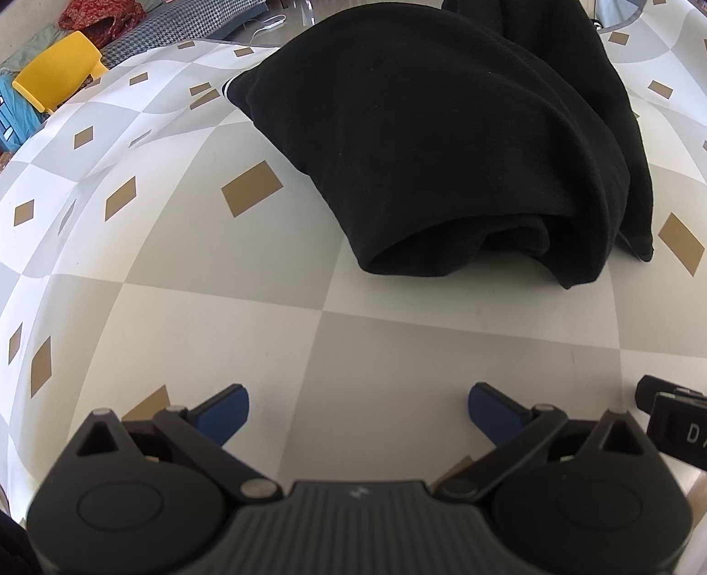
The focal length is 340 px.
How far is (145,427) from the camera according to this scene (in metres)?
0.080

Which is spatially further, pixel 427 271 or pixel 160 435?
pixel 427 271

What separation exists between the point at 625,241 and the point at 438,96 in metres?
0.181

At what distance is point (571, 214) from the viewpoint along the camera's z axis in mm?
100

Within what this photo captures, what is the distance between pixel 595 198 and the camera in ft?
0.304

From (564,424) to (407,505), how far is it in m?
0.057

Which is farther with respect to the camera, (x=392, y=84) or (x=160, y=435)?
(x=392, y=84)

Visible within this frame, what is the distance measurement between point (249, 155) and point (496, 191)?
0.777 ft

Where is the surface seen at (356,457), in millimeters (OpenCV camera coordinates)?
(1, 78, 143)

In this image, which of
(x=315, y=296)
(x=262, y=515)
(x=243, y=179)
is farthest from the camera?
(x=243, y=179)

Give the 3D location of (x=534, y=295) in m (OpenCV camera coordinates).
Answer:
(0.100, 0.003, 0.170)

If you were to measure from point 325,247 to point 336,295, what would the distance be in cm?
3.5

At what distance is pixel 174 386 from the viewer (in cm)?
17.5

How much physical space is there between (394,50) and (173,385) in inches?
7.91

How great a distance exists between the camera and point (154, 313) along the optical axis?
8.07 inches

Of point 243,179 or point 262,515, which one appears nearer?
point 262,515

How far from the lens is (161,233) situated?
24.5 centimetres

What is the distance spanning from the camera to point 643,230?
137 mm

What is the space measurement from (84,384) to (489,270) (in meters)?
0.288

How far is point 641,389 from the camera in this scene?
12.1 cm

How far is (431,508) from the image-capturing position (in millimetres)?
51

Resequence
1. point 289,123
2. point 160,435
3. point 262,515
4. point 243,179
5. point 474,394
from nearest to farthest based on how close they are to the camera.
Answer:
point 262,515
point 160,435
point 474,394
point 289,123
point 243,179

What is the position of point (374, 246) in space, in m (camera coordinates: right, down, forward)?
(0.008, -0.016, 0.137)
